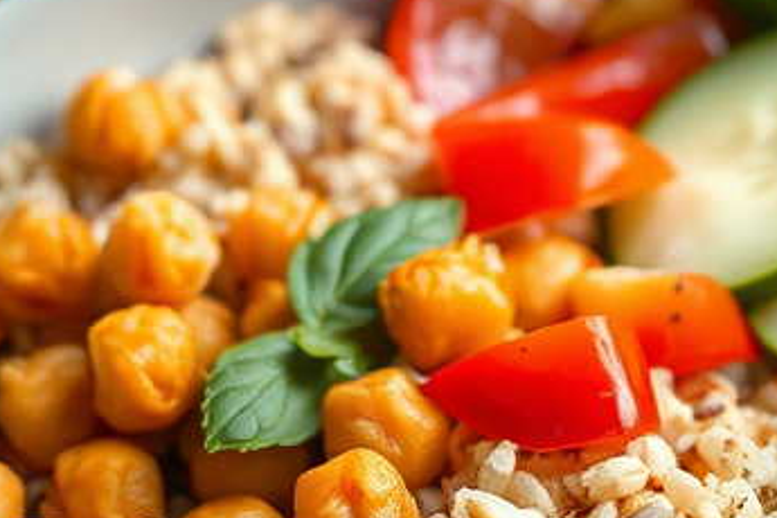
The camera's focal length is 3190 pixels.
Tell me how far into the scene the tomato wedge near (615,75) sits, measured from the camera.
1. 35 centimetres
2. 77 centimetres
1.
